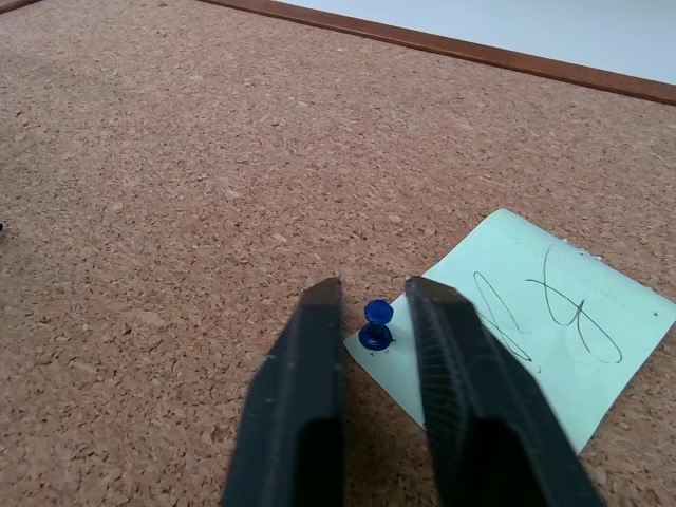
Input: Kindly provide the distance between the green note @ (528, 317) and the spot at (580, 438).
Output: 3.0 centimeters
Input: camera to the green note @ (528, 317) distance pls
Output: 10.5 centimeters
Input: Where along the depth axis is the spot at (560, 230), counting from the camera?
Output: 12.8 centimeters
Input: please estimate depth for the spot at (580, 438)
Output: 8.5 centimeters
Input: Any idea how far the spot at (457, 329) is from the spot at (57, 305)?
Output: 9.8 centimeters
